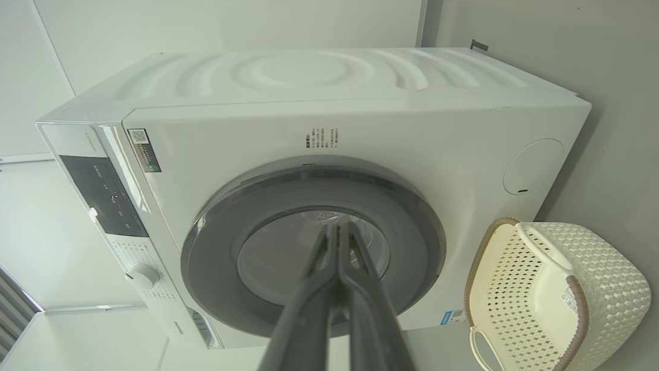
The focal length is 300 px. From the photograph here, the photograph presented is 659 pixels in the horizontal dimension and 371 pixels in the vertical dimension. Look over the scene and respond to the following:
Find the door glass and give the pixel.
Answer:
(277,260)

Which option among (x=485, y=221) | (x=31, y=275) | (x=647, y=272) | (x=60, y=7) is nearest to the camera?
(x=647, y=272)

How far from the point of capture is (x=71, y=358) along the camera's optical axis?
121.5 centimetres

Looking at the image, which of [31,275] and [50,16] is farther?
[31,275]

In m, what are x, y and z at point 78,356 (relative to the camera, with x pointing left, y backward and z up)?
(1.052, -1.224, -0.716)

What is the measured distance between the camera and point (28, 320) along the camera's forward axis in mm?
1327

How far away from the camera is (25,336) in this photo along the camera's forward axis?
1.28 metres

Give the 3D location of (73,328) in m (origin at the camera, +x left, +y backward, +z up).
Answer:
(1.151, -1.324, -0.640)

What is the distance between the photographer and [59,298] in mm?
1342

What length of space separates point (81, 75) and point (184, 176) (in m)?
0.80

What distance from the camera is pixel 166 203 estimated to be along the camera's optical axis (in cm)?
40.3

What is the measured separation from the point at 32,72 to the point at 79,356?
111.9 cm

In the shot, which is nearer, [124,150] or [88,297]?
[124,150]

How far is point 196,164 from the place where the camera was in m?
0.37

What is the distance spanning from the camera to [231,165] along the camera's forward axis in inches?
14.94

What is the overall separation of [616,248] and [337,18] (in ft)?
2.77

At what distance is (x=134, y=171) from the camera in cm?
37.4

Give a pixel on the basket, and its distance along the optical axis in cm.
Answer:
(612, 278), 33.0 cm

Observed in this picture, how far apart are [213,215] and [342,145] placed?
7.23 inches
